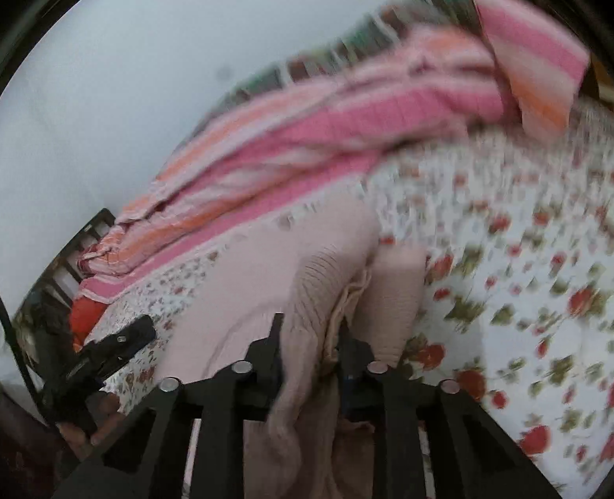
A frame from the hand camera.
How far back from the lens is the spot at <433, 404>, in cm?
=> 6 cm
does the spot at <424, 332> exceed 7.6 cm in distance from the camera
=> Yes
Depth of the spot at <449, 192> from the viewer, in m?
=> 0.24 m
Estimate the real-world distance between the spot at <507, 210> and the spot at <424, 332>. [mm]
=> 153 mm
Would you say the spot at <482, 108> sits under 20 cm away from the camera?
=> No
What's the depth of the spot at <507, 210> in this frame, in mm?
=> 171 mm
